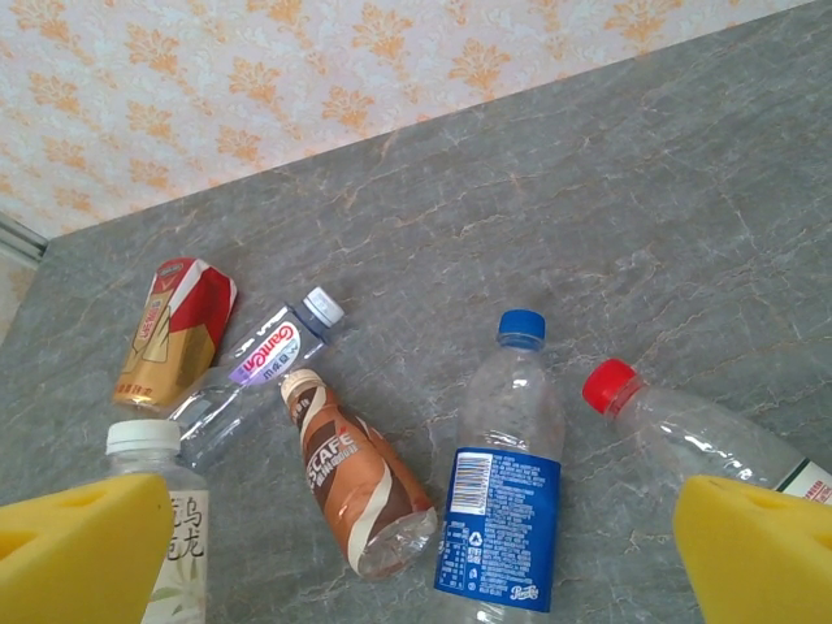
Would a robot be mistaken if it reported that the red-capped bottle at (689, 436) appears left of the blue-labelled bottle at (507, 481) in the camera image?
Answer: Yes
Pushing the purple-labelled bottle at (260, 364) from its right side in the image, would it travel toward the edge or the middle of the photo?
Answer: The edge
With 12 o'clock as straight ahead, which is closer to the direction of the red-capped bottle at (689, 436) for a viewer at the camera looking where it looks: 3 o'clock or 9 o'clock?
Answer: 3 o'clock
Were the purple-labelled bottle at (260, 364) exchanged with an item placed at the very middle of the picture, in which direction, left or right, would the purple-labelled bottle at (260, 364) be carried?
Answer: Right
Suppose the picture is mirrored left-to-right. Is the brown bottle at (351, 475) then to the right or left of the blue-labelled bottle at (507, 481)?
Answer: Right
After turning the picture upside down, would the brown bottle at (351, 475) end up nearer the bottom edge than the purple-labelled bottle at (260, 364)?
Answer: No
